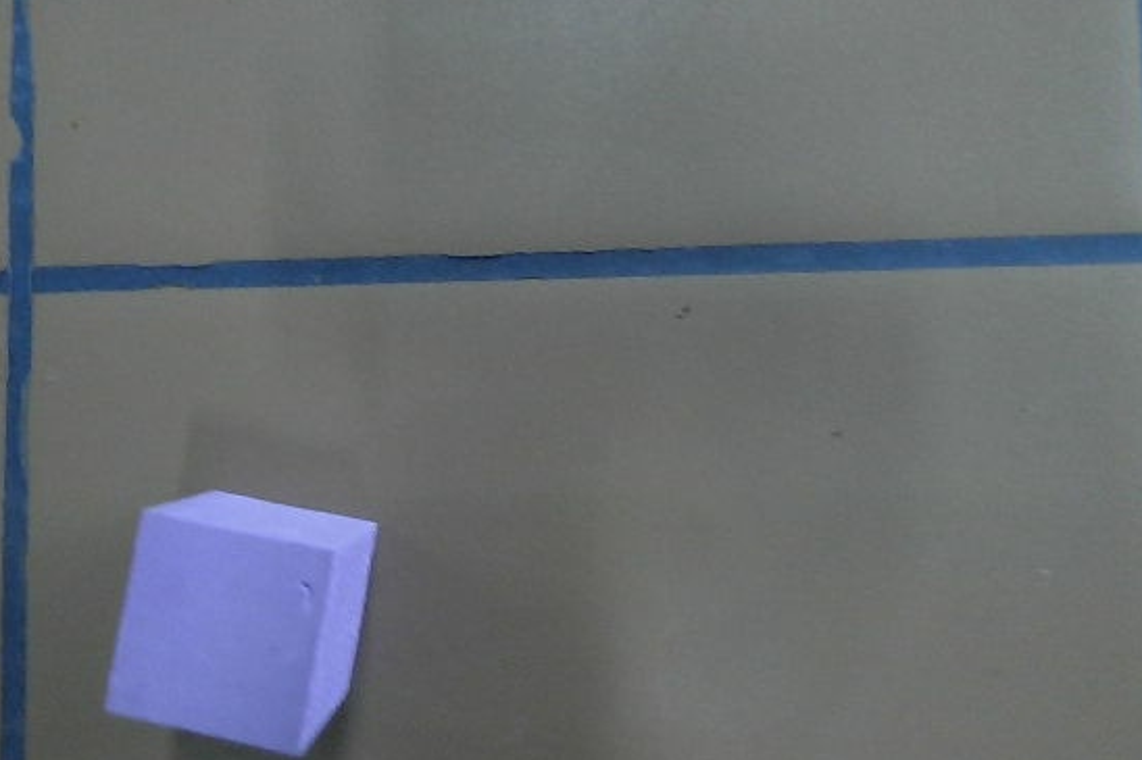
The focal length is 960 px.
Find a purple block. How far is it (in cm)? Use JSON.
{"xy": [246, 588], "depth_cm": 28.1}
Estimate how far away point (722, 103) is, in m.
0.337
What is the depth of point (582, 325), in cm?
33.7
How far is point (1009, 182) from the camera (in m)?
0.326
